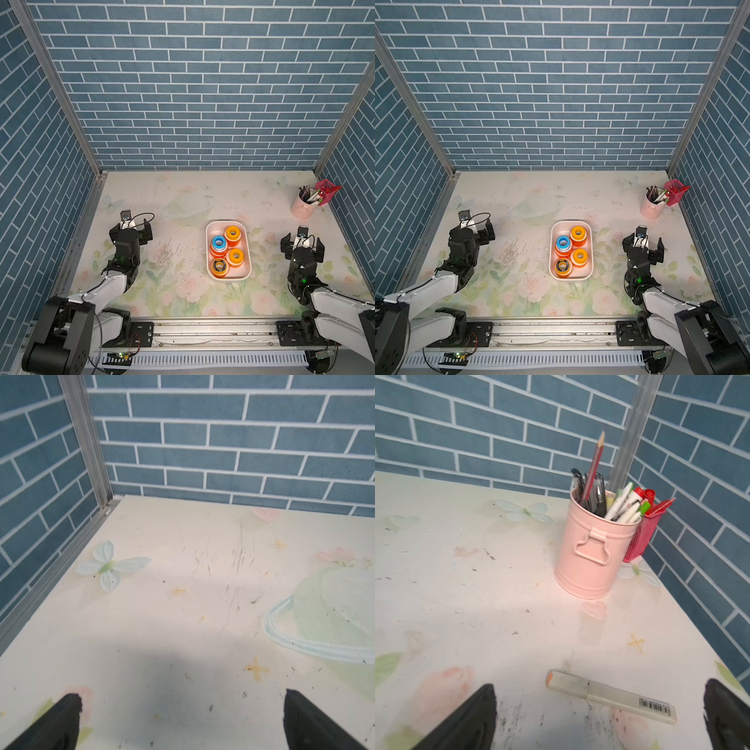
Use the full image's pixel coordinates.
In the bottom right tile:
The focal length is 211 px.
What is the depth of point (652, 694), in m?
0.23
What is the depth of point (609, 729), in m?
0.19
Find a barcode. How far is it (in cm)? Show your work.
Location: (655, 706)
Opposite edges: (639, 702), (670, 711)
Size in the image = √((670 − 639)² + (711 − 702)²) = 32 px
Actual size ≈ 3.4 cm
Distance from the camera = focal length × actual size / size in the image = 211 × 3.4 / 32 = 22.4 cm
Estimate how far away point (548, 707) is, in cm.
18.9
